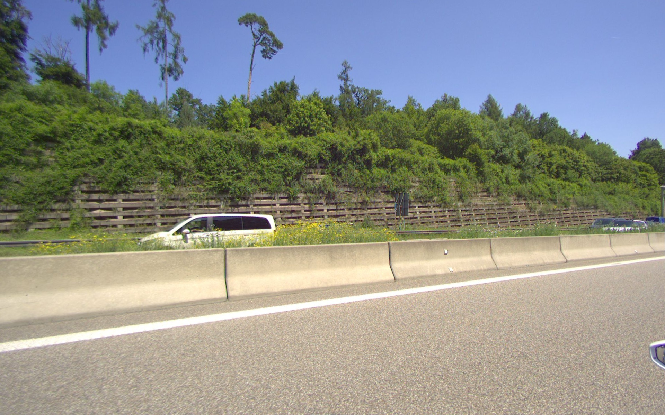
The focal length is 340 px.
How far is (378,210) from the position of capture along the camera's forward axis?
3668 centimetres

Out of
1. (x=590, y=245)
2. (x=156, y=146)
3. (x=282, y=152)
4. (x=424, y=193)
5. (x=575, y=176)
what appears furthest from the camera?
(x=575, y=176)

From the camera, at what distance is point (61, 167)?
2308cm

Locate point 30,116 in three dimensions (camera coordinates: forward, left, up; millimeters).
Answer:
(22887, 20446, 6063)

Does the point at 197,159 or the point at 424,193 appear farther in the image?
the point at 424,193

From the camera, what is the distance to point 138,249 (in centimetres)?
624

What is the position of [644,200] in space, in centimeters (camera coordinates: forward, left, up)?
(7385, -6703, 208)

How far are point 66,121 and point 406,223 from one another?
29.6 m

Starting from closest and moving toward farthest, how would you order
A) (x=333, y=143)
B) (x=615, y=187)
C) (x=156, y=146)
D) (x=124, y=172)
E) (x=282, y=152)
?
(x=124, y=172) → (x=156, y=146) → (x=282, y=152) → (x=333, y=143) → (x=615, y=187)

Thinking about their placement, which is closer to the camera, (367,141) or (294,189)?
(294,189)

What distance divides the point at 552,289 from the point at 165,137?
1095 inches

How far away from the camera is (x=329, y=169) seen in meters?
34.1

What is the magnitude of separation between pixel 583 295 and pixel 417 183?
34.7m

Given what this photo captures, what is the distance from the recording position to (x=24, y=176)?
864 inches

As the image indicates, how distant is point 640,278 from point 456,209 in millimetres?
35487

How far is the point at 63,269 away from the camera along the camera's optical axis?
15.1 feet

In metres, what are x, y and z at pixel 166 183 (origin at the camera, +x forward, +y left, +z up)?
(26.15, 12.92, 1.92)

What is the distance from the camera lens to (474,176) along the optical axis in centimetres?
4568

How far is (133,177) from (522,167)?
50.8 metres

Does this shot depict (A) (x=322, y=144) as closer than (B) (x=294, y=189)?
No

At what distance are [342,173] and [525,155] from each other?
32.4m

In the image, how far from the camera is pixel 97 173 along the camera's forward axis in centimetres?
2388

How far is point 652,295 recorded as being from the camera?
20.4 feet
